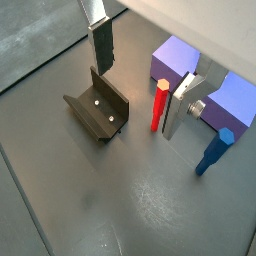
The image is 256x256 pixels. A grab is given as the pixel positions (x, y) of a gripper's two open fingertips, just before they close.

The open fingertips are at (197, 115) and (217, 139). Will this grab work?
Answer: No

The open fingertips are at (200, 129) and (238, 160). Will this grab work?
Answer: Yes

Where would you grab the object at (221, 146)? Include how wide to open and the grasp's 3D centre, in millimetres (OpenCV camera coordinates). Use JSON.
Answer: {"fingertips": [[204, 137], [228, 162]], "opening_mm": 45, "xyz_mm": [146, 26, 248]}

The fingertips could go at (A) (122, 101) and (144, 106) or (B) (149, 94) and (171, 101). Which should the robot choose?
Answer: B

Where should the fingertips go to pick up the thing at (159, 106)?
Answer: [[149, 97], [171, 104]]

